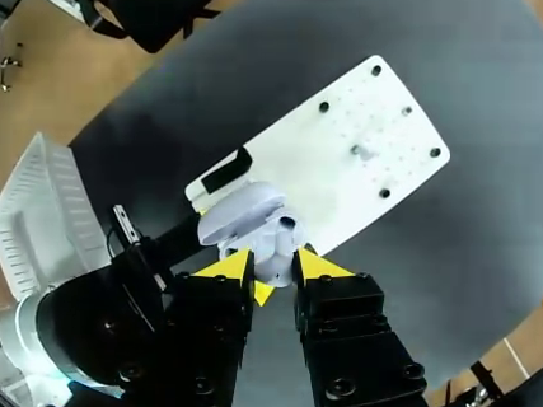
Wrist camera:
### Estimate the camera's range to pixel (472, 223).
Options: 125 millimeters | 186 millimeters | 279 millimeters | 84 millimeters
279 millimeters

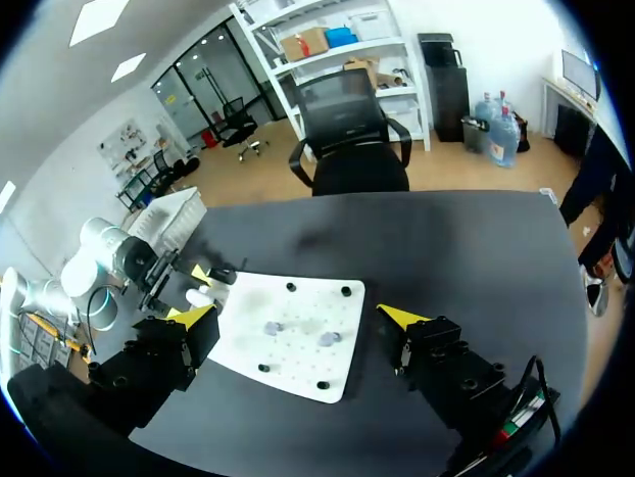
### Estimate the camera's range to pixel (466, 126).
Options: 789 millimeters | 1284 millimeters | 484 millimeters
1284 millimeters

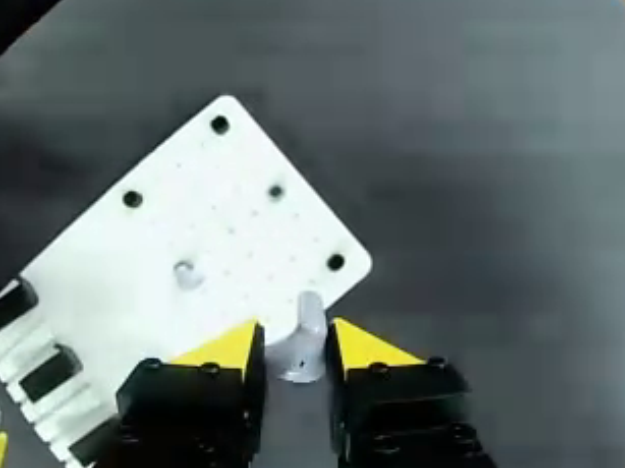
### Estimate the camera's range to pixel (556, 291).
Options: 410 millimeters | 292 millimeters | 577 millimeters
292 millimeters

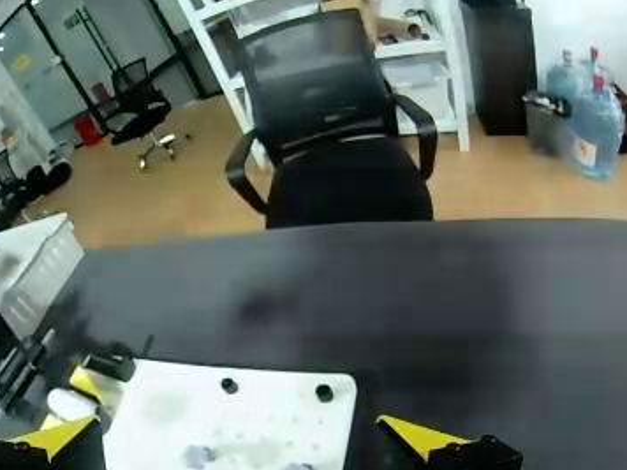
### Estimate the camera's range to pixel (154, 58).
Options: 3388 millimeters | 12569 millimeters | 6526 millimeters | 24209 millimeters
3388 millimeters

